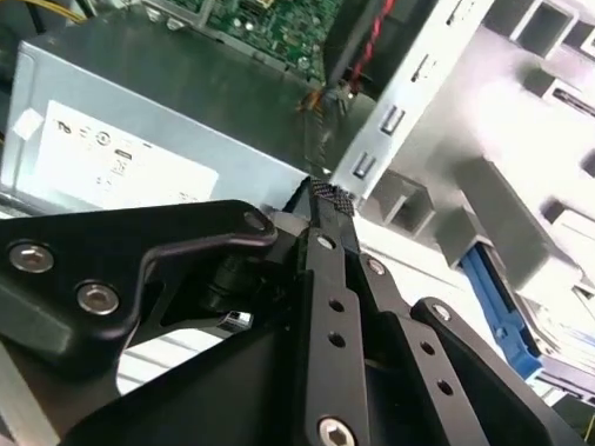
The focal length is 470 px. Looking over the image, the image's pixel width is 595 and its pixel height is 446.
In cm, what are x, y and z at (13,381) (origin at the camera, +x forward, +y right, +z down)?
(6.8, -4.2, 2.4)

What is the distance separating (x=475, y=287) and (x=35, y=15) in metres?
0.37

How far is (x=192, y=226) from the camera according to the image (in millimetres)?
102

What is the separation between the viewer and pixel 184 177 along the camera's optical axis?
0.710 feet

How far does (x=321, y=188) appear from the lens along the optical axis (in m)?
0.17

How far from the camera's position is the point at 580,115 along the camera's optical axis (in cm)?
34.6

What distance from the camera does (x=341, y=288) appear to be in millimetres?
104

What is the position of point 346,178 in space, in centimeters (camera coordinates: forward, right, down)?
(19.9, 2.1, -1.9)

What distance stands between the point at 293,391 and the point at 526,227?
0.830 ft

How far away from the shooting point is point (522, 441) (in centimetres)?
9.4

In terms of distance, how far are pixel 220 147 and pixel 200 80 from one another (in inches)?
2.26

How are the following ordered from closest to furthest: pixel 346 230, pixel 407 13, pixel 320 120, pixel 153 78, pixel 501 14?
pixel 346 230
pixel 407 13
pixel 153 78
pixel 320 120
pixel 501 14

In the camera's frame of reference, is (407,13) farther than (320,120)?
No

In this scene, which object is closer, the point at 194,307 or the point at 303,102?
the point at 194,307

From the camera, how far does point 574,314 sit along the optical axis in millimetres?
333

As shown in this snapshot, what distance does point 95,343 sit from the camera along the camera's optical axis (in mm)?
68

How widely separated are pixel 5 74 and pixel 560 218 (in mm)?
444

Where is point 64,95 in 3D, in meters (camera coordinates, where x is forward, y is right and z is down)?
(0.198, -0.100, -0.054)

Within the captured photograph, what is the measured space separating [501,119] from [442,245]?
0.360 feet

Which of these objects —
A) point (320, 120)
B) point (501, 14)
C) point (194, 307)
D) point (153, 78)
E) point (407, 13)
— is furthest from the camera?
point (501, 14)

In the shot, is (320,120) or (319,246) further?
(320,120)

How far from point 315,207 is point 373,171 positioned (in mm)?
53

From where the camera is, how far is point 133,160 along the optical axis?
212mm
